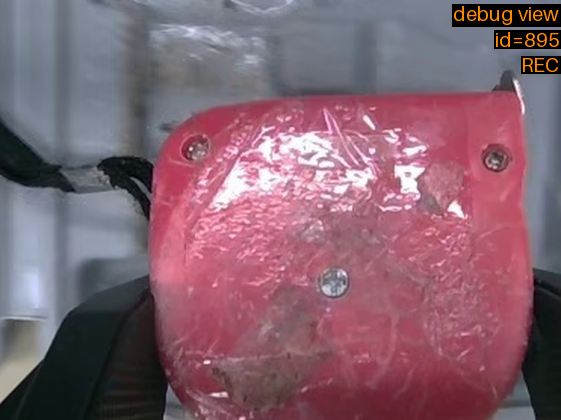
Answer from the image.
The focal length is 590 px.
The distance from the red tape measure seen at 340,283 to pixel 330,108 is 0.026 m.
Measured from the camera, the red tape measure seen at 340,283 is 0.083 m away.
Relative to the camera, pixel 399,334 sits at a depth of 0.082 m.
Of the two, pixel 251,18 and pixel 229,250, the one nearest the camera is pixel 229,250.
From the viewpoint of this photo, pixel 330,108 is 0.088 m away.
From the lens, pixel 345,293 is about 0.083 m away.
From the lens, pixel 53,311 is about 0.123 m away.
